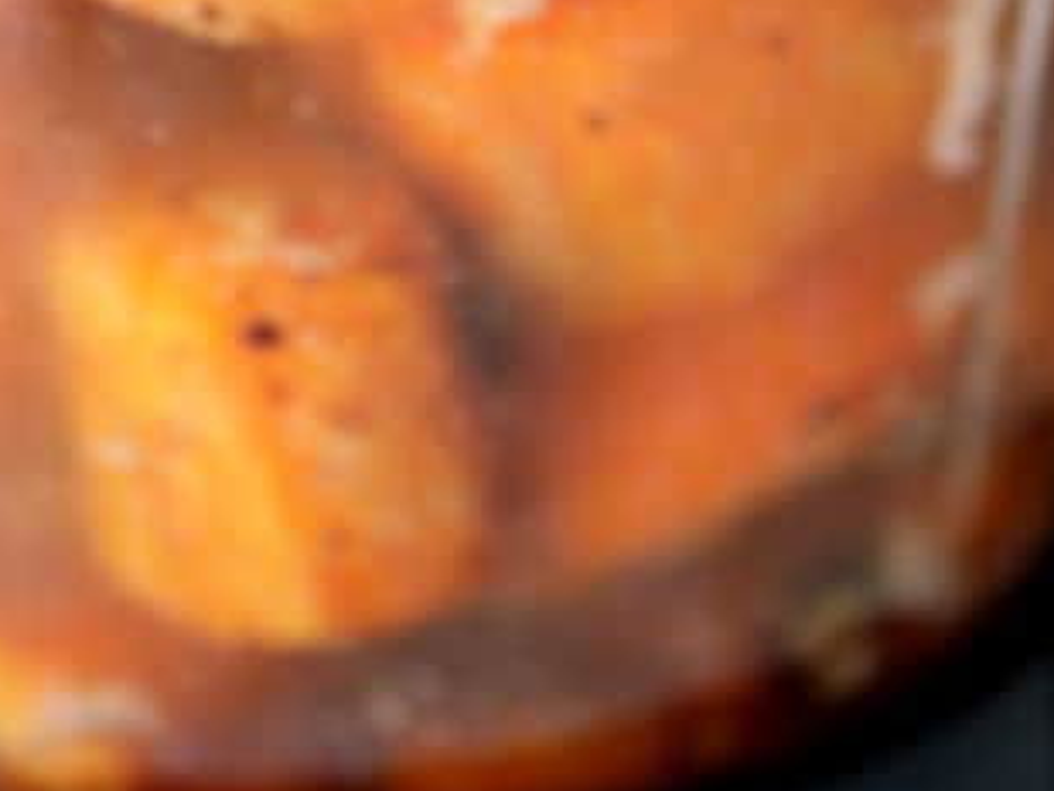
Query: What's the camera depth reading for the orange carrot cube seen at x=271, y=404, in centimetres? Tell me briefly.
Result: 36.5 cm or so.
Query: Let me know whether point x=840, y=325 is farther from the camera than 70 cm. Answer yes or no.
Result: No
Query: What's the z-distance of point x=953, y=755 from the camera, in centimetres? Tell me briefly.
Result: Approximately 39.8 cm.
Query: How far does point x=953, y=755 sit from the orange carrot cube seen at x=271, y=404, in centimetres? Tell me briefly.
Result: About 5.5 cm.
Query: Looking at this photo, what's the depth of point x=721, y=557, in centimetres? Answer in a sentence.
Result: It's about 38.6 cm away.
